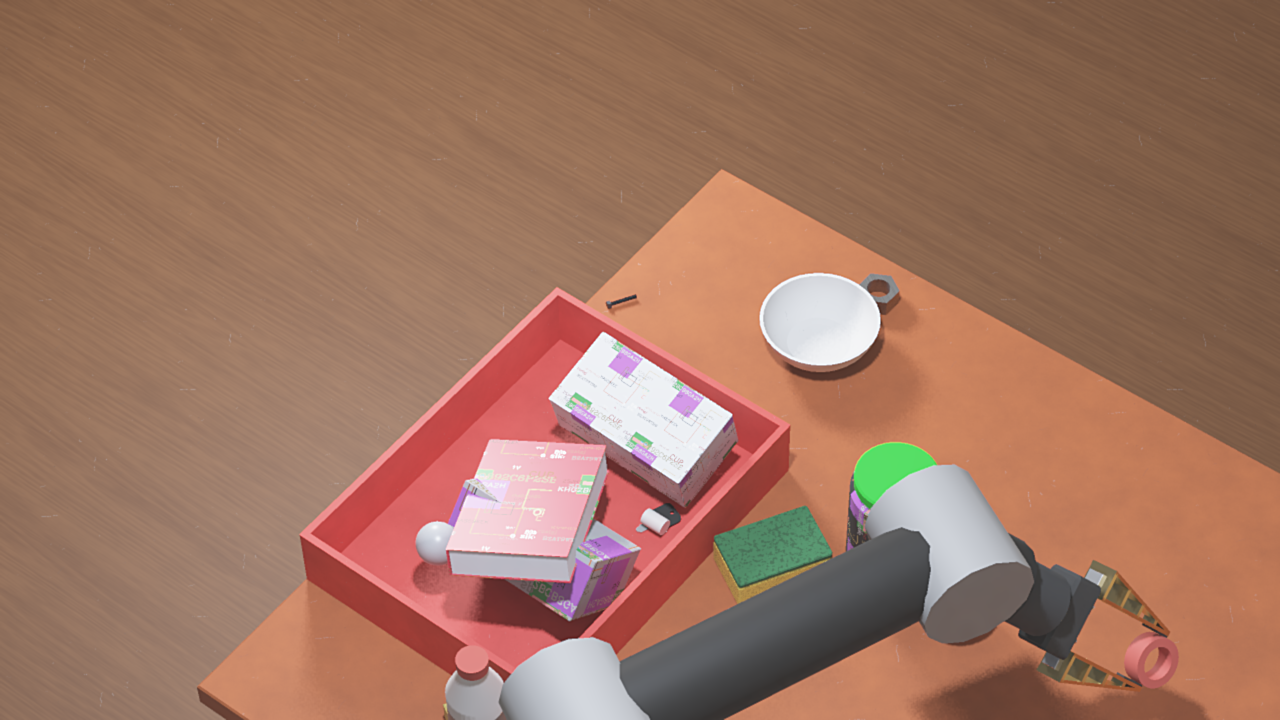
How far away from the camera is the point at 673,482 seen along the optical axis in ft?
10.090

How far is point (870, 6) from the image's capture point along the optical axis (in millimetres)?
4490

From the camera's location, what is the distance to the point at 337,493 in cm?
394.2

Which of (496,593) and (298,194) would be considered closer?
(496,593)

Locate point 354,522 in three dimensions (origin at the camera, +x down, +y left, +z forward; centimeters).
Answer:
(16.2, 28.4, 310.5)

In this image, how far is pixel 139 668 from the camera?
377.7 centimetres

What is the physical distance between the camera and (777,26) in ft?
14.653

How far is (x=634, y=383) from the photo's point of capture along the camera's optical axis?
312.0cm

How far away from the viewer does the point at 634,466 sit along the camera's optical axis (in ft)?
10.243

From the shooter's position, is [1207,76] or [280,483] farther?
[1207,76]

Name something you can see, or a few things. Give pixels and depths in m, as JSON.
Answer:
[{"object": "cap", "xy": [655, 521], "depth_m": 3.109}]

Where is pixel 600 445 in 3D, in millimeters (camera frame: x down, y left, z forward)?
(84, 39, 3077)

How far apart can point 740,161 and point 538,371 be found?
1106mm

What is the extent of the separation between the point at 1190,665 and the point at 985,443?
1.074 feet

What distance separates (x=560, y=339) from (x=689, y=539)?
0.338 m

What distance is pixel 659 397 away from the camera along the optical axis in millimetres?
3110

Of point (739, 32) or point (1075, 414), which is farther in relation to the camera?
point (739, 32)

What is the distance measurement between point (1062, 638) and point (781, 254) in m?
0.719
